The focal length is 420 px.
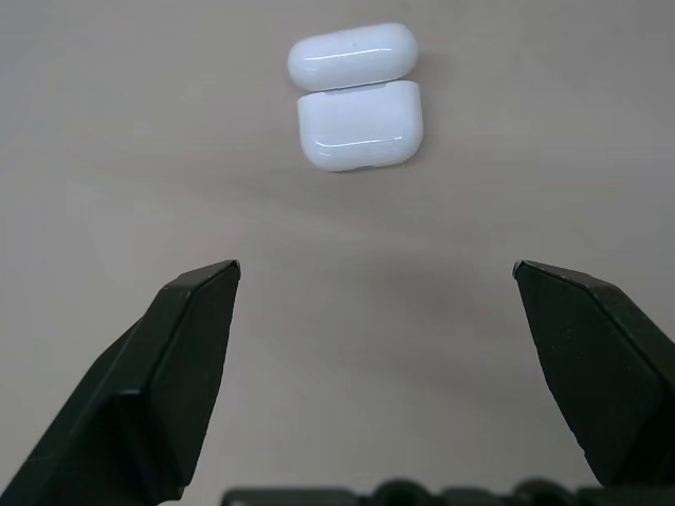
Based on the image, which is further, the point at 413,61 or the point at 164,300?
the point at 413,61

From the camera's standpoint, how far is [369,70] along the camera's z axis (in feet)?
0.506

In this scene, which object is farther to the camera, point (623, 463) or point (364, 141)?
point (364, 141)

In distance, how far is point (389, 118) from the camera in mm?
156

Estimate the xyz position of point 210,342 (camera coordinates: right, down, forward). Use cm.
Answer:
(-2.4, 1.7, 7.8)

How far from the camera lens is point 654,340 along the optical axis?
65mm

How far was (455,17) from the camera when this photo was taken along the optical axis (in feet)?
0.536

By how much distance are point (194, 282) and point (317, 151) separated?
3.96 inches

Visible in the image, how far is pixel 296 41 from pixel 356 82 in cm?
3.6

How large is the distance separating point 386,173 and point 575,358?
0.105m

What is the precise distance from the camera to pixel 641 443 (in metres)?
0.062

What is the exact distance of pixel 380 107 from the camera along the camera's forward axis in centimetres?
15.7

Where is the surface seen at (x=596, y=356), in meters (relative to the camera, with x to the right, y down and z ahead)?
(0.045, 0.018, 0.072)

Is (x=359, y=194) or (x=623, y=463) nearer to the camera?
(x=623, y=463)

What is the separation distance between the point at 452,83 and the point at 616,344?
0.127 meters

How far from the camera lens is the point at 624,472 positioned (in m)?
0.064

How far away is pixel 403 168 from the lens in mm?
164

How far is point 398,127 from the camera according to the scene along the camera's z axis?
156 mm

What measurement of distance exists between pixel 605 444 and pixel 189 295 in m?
0.075

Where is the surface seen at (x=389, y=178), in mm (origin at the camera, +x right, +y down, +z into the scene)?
(21, -30, 165)
